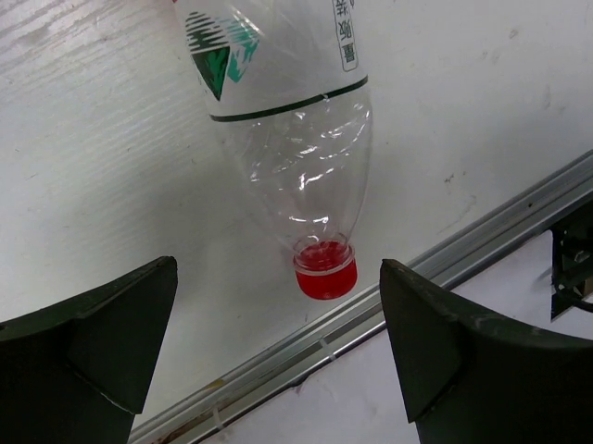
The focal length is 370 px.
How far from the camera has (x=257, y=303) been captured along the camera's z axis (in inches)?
8.95

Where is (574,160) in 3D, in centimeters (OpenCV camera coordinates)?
(20.2, -4.6, 25.5)

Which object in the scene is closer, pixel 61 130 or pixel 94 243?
pixel 61 130

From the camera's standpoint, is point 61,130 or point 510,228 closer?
point 61,130

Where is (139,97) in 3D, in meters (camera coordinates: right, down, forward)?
(-0.067, -0.057, 0.161)

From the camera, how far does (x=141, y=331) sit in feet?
0.380

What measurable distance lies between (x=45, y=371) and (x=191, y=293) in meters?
0.139

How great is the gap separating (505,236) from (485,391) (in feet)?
0.769

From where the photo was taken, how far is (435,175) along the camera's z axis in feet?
0.740

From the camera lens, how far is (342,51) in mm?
173

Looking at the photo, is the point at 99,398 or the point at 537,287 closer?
the point at 99,398

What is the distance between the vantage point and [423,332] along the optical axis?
99 millimetres

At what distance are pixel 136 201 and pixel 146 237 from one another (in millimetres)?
20

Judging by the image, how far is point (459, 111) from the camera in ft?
0.694

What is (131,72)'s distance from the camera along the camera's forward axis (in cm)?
15.6

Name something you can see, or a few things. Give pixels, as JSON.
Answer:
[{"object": "clear bottle", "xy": [296, 157]}]

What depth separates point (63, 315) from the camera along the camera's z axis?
0.280 ft

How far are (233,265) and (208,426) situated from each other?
0.133m
